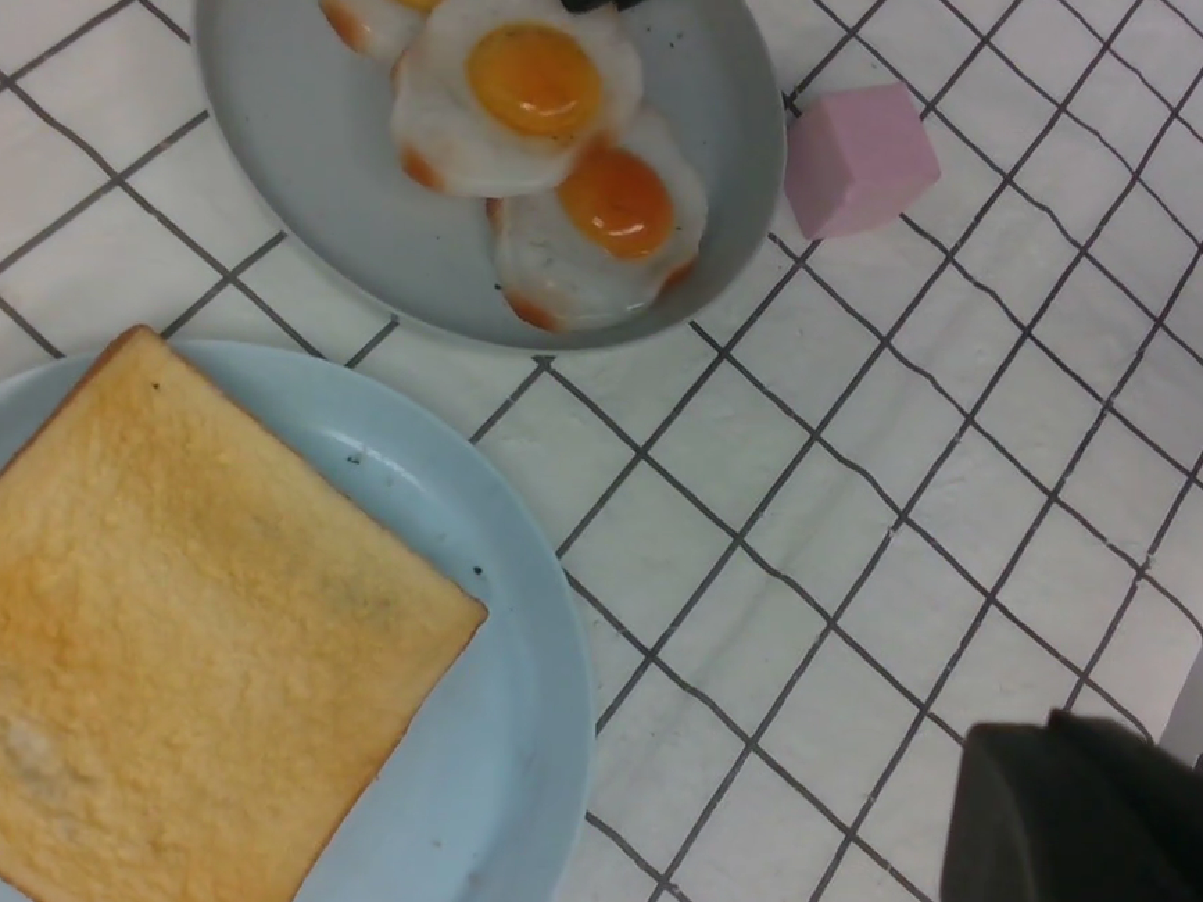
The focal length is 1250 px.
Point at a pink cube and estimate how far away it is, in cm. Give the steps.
Location: (860, 154)
Opposite edges: (784, 185), (923, 129)
Size in pixels = sqrt((923 - 784)^2 + (185 - 129)^2) = 150 px
Real size: about 4.8 cm
Distance from the camera = focal length * real size / size in pixels = 1250 * 4.8 / 150 = 40.0 cm
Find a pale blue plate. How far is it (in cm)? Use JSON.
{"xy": [508, 654], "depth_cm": 34.3}
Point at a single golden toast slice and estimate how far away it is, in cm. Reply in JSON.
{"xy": [120, 654], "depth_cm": 27.8}
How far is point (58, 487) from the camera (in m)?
0.283
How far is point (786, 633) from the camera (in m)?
0.378
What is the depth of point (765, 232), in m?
0.407
